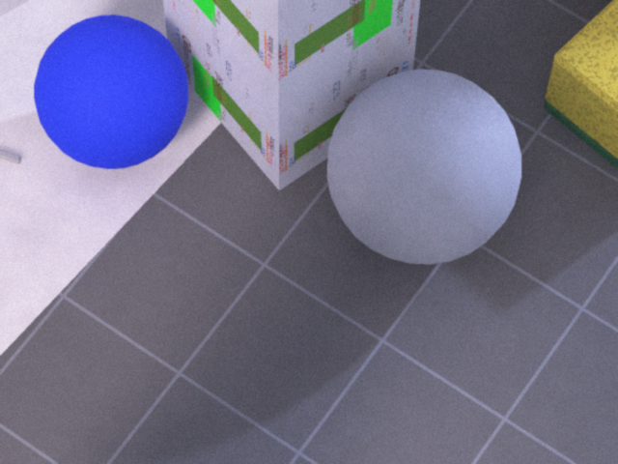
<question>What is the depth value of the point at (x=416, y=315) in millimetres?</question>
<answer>773 mm</answer>
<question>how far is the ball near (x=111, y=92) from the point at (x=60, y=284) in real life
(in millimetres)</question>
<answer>76 mm</answer>
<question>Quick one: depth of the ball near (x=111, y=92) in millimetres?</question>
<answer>751 mm</answer>
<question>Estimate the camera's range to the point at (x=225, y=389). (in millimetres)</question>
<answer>759 mm</answer>
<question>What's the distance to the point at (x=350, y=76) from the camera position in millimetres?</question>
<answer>756 mm</answer>
